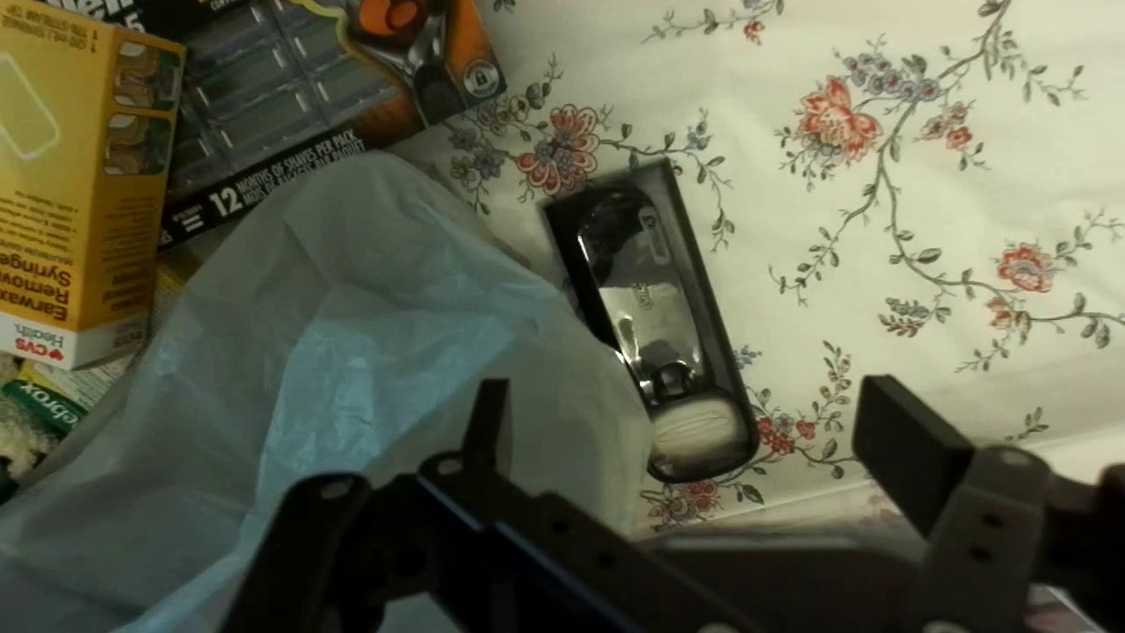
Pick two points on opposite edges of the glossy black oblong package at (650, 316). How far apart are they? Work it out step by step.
Actual size ≈ 14.8 cm
Endpoints: (604, 181), (705, 477)
Apparent size = √((705 - 604)² + (477 - 181)²) = 313 px
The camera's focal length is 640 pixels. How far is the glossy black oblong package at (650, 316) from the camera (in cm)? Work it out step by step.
Distance = focal length · actual size / apparent size = 640 · 14.8 / 313 = 30.3 cm
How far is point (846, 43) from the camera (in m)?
0.266
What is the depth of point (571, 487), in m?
0.179
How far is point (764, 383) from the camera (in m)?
0.307
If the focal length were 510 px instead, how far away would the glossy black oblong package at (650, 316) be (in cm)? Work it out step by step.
Distance = focal length · actual size / apparent size = 510 · 14.8 / 313 = 24.1 cm
